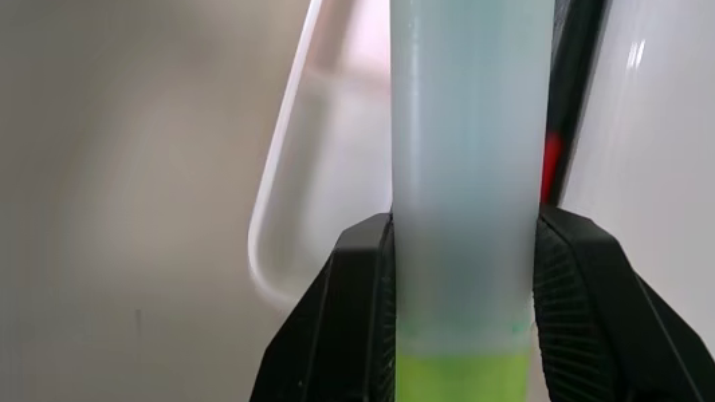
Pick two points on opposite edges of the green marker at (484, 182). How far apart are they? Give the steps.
Actual span: about 2.4 cm
Edges: (393, 182), (539, 182)
Span in pixels = 539 - 393 = 146 px
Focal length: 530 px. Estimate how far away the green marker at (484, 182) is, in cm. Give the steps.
Distance from the camera = focal length * actual span / span in pixels = 530 * 2.4 / 146 = 8.7 cm
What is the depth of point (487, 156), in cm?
8.4
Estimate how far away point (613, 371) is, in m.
0.060
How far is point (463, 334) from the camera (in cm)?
9.1
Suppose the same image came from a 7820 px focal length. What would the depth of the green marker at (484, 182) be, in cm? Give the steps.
Distance from the camera = focal length * actual span / span in pixels = 7820 * 2.4 / 146 = 128.5 cm
